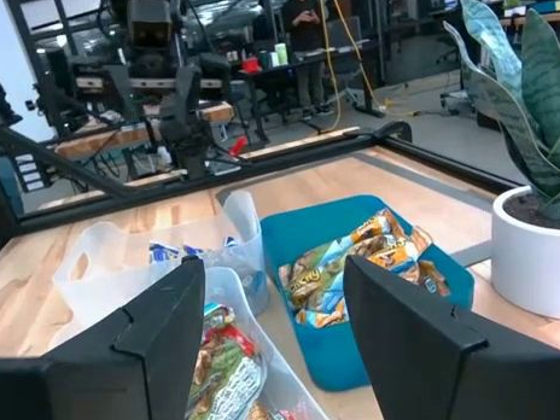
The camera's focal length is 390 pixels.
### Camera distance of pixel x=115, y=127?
1.67 metres

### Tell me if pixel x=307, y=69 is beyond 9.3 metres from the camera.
No

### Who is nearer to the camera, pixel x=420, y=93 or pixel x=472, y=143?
Pixel x=472, y=143

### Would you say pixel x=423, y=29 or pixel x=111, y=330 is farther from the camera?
Pixel x=423, y=29

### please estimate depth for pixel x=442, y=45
4.35 metres

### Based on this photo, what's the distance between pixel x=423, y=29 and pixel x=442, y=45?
0.30 metres

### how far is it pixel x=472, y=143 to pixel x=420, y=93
1.71 metres

